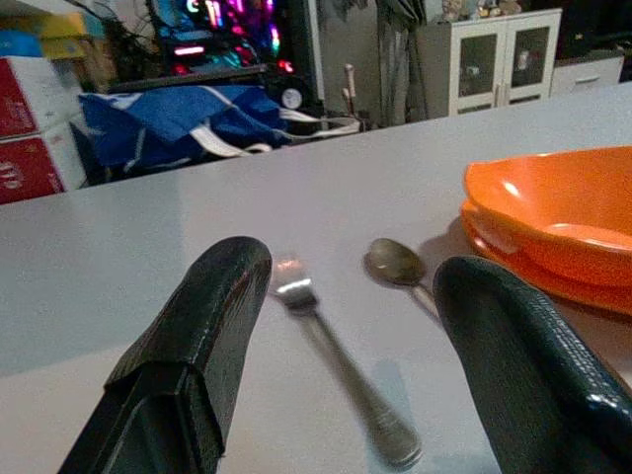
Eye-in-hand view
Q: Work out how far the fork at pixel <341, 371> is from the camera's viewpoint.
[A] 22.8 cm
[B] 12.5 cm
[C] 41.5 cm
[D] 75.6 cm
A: A
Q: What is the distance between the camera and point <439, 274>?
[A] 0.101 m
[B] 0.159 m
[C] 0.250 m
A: A
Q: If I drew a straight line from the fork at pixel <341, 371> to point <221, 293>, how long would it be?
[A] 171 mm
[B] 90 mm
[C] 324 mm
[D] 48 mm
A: A
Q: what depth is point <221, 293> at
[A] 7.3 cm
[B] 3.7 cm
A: A
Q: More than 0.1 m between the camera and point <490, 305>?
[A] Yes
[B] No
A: B
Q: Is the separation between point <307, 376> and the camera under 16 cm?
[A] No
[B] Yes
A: A
